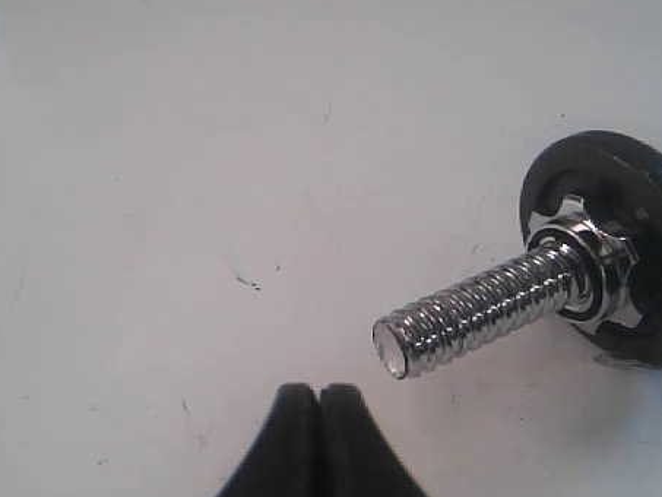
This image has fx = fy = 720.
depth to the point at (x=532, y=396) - 27.0 cm
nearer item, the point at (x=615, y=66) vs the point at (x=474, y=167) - the point at (x=474, y=167)
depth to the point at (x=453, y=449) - 25.2 cm
